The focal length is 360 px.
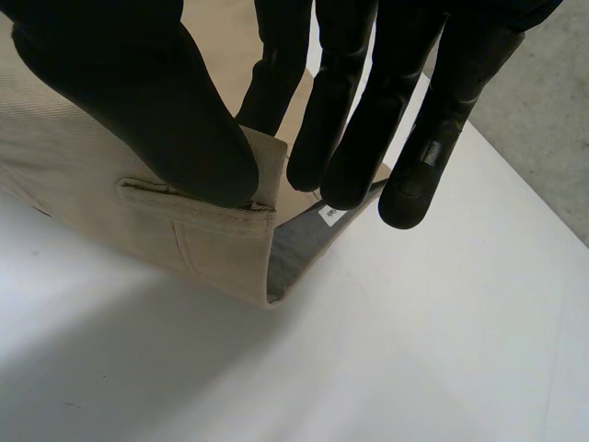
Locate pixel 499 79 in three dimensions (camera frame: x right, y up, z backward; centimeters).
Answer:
(37.5, 24.9, -64.7)

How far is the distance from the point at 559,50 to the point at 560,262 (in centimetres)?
34.4

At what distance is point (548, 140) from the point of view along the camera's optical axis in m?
0.639

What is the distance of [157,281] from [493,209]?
0.486m

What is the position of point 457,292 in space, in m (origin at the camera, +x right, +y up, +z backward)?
(0.171, -0.076, -0.370)

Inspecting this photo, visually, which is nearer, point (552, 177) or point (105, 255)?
point (105, 255)

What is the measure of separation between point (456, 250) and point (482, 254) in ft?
0.168

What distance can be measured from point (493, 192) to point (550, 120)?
0.641 feet

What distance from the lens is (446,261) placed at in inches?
15.10

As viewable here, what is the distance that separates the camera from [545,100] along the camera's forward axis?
2.031ft

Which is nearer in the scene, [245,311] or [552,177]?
[245,311]

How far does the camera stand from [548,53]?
23.36 inches

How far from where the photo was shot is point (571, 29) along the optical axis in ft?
1.857

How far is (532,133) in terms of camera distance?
648mm

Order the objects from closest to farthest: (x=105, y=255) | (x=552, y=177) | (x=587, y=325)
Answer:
(x=105, y=255) < (x=587, y=325) < (x=552, y=177)

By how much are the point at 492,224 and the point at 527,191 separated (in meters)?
0.222

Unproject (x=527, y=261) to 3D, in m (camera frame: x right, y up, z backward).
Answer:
(0.321, -0.060, -0.487)

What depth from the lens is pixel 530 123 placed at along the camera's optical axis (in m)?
0.645

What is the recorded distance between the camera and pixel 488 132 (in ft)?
2.267

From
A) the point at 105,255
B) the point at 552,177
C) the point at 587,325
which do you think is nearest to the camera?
the point at 105,255

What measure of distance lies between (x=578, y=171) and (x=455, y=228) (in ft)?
1.246

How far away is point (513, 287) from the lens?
0.431 metres

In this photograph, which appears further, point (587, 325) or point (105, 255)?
point (587, 325)
